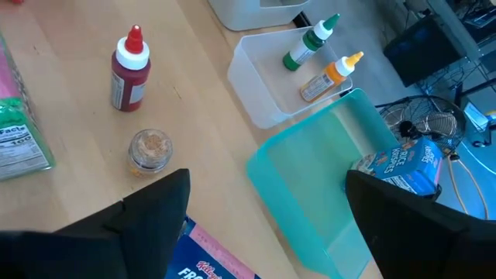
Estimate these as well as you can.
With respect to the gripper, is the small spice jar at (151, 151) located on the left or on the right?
left
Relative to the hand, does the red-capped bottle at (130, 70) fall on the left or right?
left
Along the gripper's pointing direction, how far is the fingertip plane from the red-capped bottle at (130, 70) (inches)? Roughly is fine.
6 inches
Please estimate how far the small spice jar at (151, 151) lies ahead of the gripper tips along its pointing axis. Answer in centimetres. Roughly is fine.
12 centimetres
